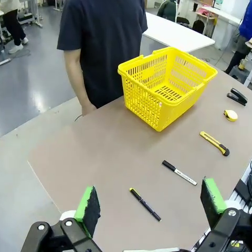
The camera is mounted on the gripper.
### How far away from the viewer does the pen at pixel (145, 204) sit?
From the lens, the pen at pixel (145, 204) is about 51.9 cm away.

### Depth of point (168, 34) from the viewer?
From the lens, point (168, 34) is about 143.2 cm away.

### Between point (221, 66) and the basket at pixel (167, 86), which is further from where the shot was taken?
Out of the basket at pixel (167, 86) and point (221, 66), the one further from the camera is point (221, 66).

